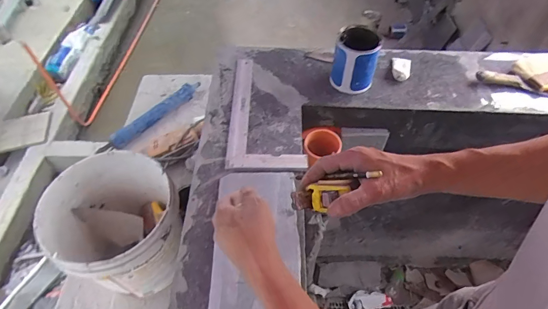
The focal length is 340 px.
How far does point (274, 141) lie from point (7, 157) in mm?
2099

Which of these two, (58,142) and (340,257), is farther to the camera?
(58,142)

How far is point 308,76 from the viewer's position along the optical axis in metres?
0.890

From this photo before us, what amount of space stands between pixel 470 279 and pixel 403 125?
127.9 cm

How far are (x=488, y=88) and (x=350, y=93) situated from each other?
0.335 m

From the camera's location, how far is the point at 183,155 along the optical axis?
1.216 metres

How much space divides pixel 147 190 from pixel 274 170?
1.537 ft

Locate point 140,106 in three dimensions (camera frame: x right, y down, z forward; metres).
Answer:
(-0.589, -0.210, 1.535)

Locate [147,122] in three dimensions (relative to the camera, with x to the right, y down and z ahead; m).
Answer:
(-0.506, -0.128, 1.379)

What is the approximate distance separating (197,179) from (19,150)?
6.531 feet

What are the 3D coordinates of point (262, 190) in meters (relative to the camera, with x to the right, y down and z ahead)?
(-0.021, 0.069, 0.658)

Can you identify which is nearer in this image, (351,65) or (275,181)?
(275,181)

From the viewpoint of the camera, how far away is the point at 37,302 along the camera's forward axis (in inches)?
69.37

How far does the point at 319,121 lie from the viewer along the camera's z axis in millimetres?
873

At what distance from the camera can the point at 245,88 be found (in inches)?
33.73

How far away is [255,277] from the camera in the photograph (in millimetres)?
333

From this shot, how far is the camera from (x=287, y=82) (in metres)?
0.877

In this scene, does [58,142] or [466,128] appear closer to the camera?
[466,128]

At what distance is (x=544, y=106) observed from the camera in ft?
2.677

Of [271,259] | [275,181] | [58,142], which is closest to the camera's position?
[271,259]

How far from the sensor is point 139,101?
5.018 feet

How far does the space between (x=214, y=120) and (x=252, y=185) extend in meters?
0.210

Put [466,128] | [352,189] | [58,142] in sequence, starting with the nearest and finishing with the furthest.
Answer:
[352,189] < [466,128] < [58,142]
